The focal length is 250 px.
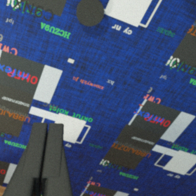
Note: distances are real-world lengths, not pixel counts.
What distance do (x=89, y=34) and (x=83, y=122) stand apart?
0.660 ft

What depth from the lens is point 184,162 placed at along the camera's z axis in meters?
0.629

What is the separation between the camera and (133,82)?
0.485 metres

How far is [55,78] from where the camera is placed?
1.541 feet

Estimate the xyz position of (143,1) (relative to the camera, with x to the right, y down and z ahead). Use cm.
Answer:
(7.3, -15.4, 39.6)

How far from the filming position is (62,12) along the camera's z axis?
1.302 feet

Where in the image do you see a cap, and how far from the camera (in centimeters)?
[90, 11], 38.8 centimeters

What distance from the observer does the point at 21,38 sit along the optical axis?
0.418m

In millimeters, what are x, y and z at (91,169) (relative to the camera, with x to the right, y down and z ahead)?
(-17, 180, 630)

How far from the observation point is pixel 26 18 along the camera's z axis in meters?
0.398

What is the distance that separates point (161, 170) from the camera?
643 millimetres

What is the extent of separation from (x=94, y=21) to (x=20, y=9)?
0.123m

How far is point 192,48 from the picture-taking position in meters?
0.451
